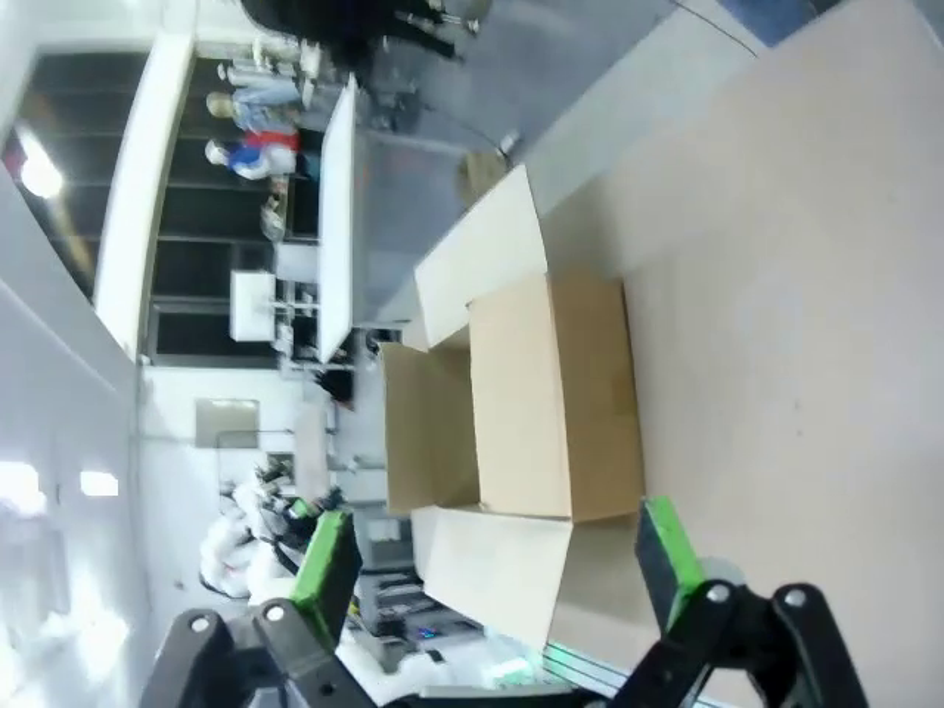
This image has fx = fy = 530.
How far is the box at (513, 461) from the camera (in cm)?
54.6
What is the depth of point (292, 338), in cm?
535.5
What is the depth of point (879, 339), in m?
0.30
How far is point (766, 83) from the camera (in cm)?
38.2
